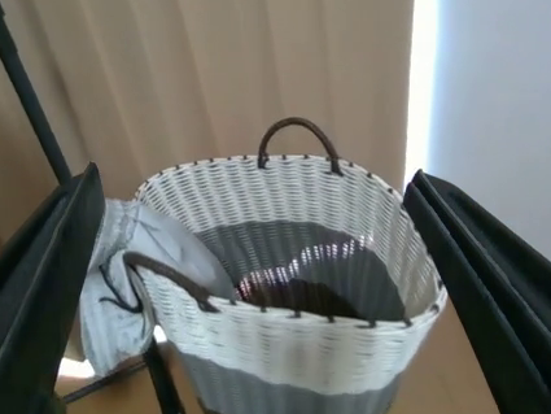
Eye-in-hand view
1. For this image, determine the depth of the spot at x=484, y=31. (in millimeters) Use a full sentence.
Along the camera's viewing axis, the spot at x=484, y=31 is 811 millimeters out.
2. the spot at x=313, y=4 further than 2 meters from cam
No
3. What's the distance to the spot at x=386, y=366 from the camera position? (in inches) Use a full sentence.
From the lens, the spot at x=386, y=366 is about 18.3 inches away.
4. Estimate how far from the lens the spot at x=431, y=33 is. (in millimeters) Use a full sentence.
Along the camera's viewing axis, the spot at x=431, y=33 is 895 millimeters out.
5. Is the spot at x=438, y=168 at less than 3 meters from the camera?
Yes
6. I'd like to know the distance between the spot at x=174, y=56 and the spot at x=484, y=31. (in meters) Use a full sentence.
In the real scene, the spot at x=174, y=56 and the spot at x=484, y=31 are separated by 0.573 meters, point to point.
